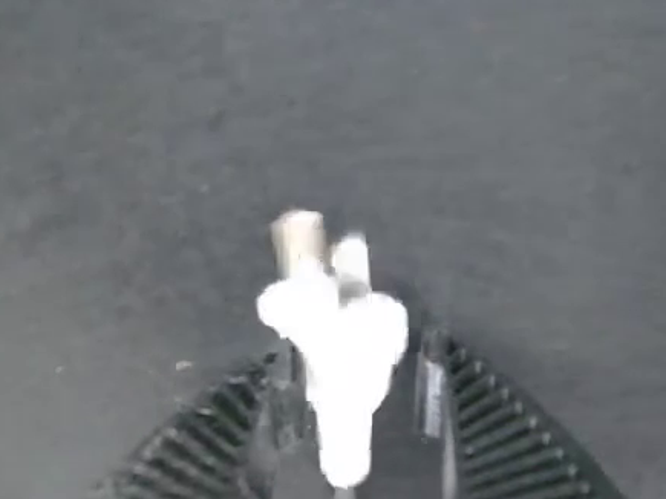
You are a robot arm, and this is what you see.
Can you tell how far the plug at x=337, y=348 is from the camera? 11.3 cm
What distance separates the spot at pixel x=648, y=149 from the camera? 10.5 cm
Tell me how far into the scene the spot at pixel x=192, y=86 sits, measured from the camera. 10.8 cm
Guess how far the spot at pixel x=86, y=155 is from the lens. 11.5 cm
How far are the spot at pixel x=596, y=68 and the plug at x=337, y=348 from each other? 5.8 cm
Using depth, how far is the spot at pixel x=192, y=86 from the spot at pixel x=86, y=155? 2.2 cm
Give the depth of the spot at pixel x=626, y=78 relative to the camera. 10.0 cm
